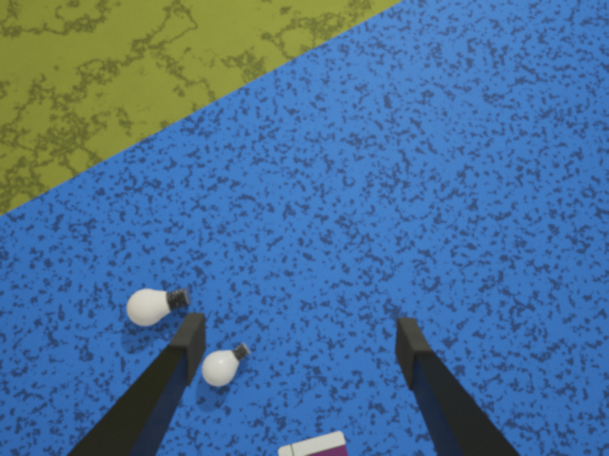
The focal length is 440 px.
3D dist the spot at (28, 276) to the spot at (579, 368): 48 cm
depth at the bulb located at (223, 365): 35 cm
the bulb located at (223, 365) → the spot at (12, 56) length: 118 cm
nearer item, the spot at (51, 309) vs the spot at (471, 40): the spot at (51, 309)
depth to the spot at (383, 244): 40 cm
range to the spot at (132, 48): 114 cm
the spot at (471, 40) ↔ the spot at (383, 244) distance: 23 cm
